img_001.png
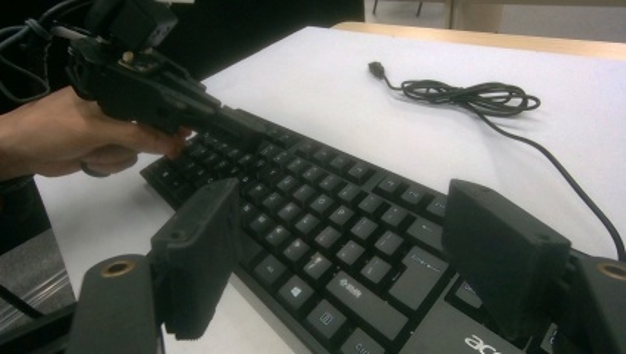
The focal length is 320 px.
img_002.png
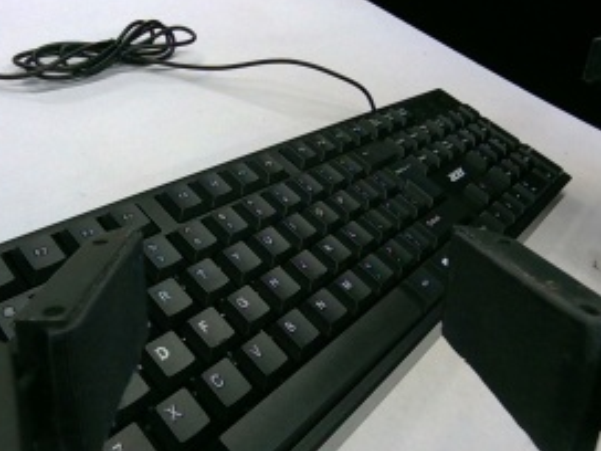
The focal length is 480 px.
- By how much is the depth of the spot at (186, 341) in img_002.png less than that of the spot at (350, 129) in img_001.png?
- 6.3 in
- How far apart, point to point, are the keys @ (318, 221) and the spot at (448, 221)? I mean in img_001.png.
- approx. 4.9 in
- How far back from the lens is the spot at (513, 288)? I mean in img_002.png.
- approx. 3.3 in
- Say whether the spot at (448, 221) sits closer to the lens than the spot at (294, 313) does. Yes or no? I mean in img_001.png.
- yes
